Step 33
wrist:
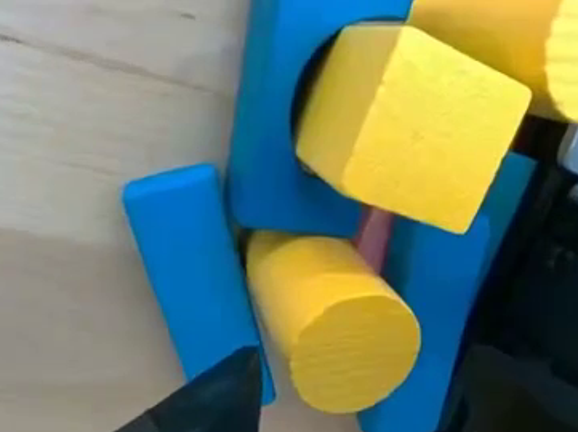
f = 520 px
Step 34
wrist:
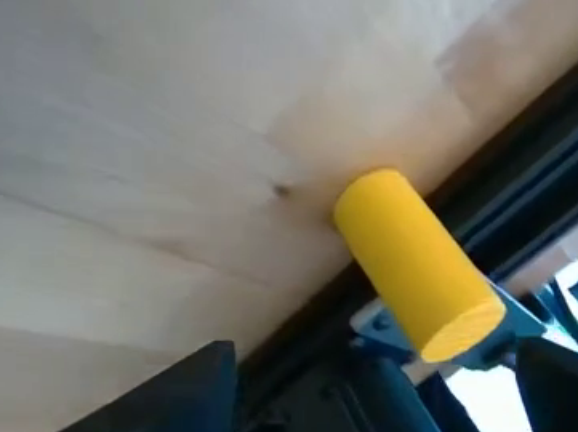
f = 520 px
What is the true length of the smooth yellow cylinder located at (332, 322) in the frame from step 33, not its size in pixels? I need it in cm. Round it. 5 centimeters
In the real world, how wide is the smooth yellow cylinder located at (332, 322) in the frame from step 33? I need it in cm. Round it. 3 centimeters
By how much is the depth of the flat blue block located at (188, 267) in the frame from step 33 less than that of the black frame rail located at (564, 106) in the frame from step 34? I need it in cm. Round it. 5 centimeters
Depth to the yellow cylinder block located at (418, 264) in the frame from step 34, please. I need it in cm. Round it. 17 centimeters
